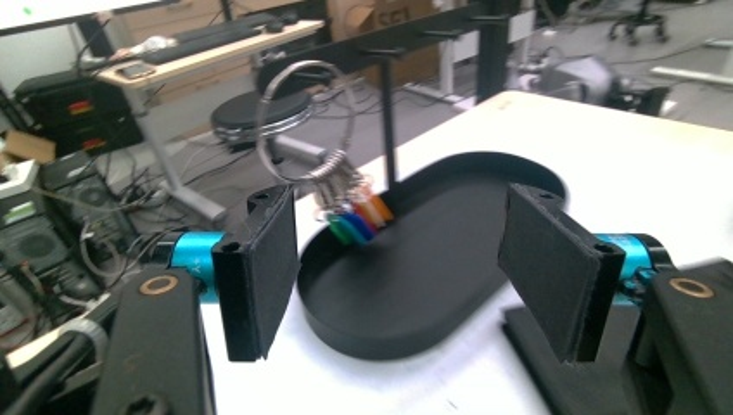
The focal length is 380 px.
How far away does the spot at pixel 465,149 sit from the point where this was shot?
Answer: 20.5 in
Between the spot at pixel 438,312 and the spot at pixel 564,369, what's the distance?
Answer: 3.8 in
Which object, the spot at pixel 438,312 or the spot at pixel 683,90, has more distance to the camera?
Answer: The spot at pixel 683,90
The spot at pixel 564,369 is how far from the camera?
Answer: 9.3 in
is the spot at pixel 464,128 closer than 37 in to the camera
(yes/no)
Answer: Yes
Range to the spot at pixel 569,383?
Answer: 9.0 in
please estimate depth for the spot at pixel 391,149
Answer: 14.2 in
